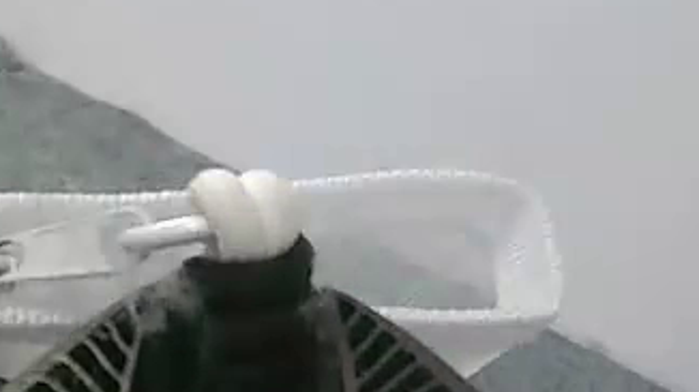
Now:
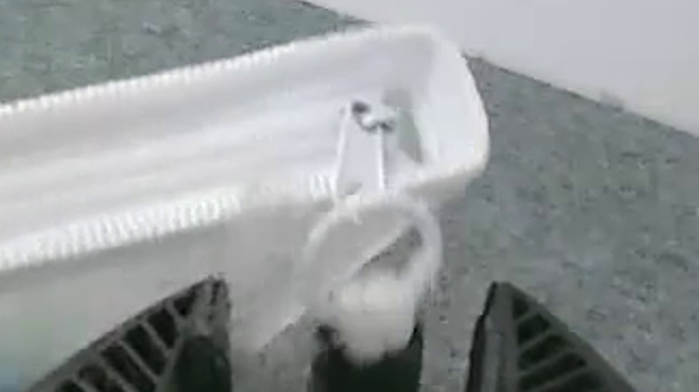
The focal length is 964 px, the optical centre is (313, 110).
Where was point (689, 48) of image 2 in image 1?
[675, 305]
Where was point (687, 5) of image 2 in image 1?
[676, 262]
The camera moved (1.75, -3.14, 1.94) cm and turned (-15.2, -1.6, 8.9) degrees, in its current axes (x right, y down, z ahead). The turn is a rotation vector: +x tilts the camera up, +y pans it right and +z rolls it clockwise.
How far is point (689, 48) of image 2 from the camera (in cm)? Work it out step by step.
Match in image 1: (675, 305)
Lens distortion: small
With the camera's turn undone = (675, 305) rotated by (15.2, 1.6, -8.9) degrees = (708, -12)
Disparity in y = -12 - 48 = -60 px
Pixels from centre = -12 - 110 = -122 px
Depth = (focal length · move down - pixels from centre · move ahead) / disparity = (964 · (-3.14) - (-122) · 1.94) / (-60) = (-3026.96 - (-236.68)) / (-60) = -2790.28 / (-60) = 46.5 cm
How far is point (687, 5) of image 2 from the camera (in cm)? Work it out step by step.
Match in image 1: (676, 262)
Lens distortion: small
With the camera's turn undone = (676, 262) rotated by (15.2, 1.6, -8.9) degrees = (707, -55)
Disparity in y = -55 - 5 = -60 px
Pixels from centre = -55 - 110 = -165 px
Depth = (focal length · move down - pixels from centre · move ahead) / disparity = (964 · (-3.14) - (-165) · 1.94) / (-60) = (-3026.96 - (-320.1)) / (-60) = -2706.86 / (-60) = 45.1 cm
